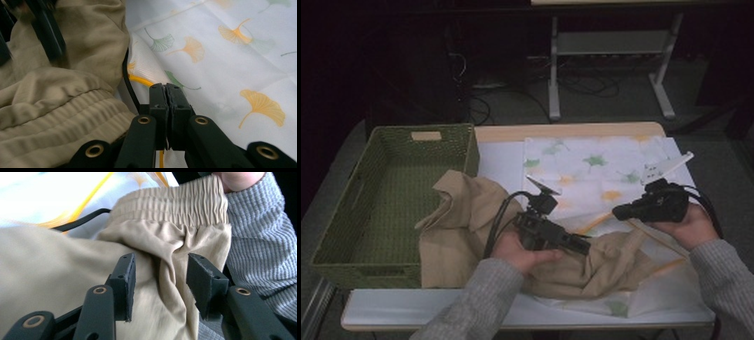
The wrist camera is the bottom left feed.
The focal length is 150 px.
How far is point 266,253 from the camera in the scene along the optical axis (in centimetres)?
25.8

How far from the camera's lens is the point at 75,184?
0.194 meters

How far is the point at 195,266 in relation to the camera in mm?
91

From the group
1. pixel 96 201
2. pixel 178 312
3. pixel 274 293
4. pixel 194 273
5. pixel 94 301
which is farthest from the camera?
pixel 274 293

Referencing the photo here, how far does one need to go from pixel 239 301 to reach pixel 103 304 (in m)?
0.054

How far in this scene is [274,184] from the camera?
0.213 m

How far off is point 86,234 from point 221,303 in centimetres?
16.8

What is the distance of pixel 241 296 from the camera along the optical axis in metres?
0.064

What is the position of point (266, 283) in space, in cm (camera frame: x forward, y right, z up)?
(28.3, 22.1, -5.0)

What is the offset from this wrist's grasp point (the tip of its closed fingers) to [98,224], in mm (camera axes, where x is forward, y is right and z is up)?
(88, -76, 49)

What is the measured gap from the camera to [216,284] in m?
0.072

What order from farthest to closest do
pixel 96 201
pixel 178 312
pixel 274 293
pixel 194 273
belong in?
pixel 274 293
pixel 96 201
pixel 178 312
pixel 194 273

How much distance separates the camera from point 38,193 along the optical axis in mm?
163

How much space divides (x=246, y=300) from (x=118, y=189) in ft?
0.770

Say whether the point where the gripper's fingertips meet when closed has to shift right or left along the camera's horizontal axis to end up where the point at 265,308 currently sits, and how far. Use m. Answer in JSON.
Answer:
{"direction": "right", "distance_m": 0.035}

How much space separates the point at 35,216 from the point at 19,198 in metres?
0.021

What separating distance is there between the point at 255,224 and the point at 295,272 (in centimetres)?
12.0

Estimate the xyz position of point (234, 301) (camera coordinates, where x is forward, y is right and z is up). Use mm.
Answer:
(62, 35, -19)

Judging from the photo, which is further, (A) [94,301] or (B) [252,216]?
(B) [252,216]

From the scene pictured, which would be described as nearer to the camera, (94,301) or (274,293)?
(94,301)

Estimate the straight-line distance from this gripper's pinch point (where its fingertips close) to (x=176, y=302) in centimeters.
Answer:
4.5

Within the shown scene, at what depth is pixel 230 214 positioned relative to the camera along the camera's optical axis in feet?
0.784

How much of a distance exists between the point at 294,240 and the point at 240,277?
0.103 m

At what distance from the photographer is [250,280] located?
0.951 feet

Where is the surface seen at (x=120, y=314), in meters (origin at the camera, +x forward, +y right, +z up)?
(0.079, -0.015, -0.030)

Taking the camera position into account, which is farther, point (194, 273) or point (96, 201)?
point (96, 201)

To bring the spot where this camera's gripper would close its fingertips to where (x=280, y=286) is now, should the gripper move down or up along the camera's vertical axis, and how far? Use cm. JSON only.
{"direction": "down", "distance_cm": 4.9}
